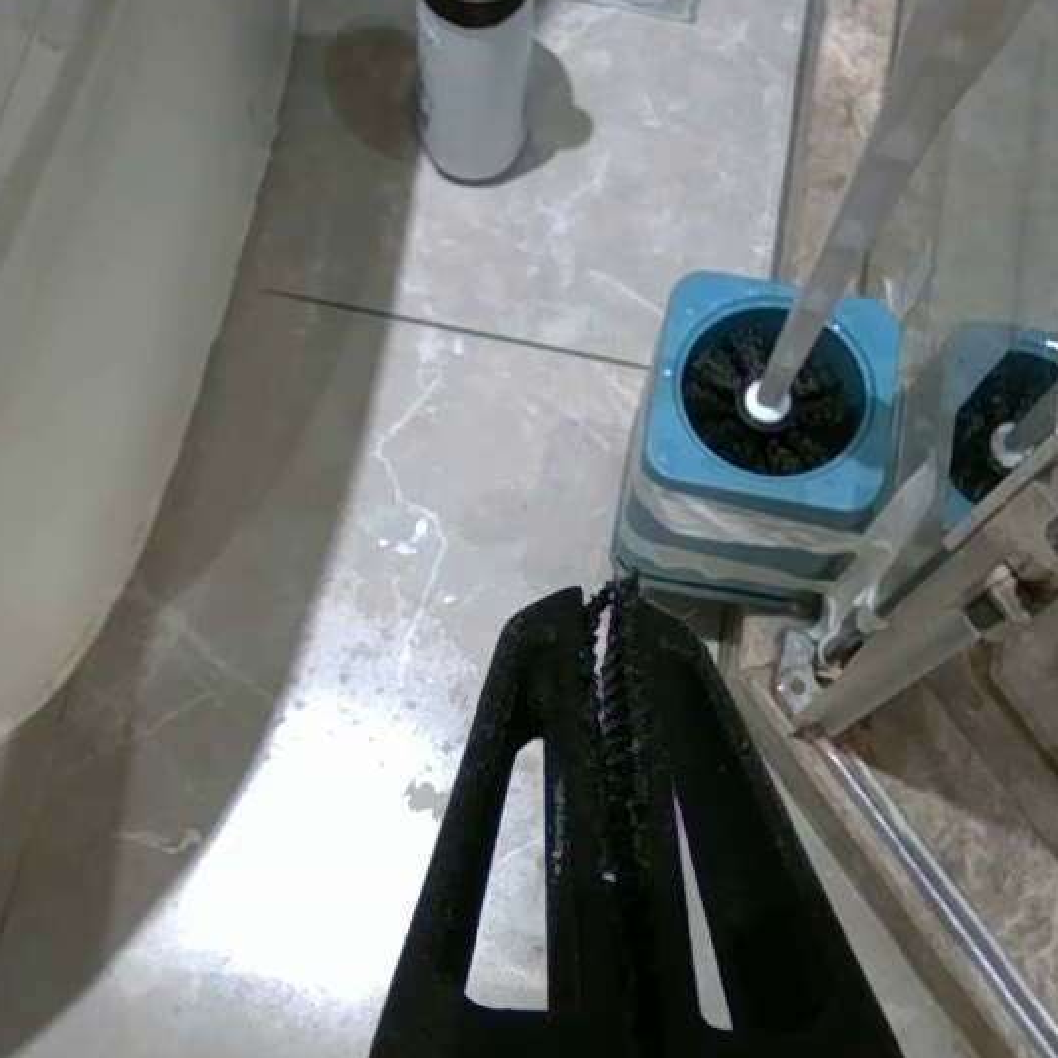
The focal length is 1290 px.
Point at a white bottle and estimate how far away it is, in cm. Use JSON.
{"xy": [472, 72], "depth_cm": 63.8}
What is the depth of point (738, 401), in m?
0.543
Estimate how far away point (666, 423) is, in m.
0.529
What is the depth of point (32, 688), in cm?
64.3
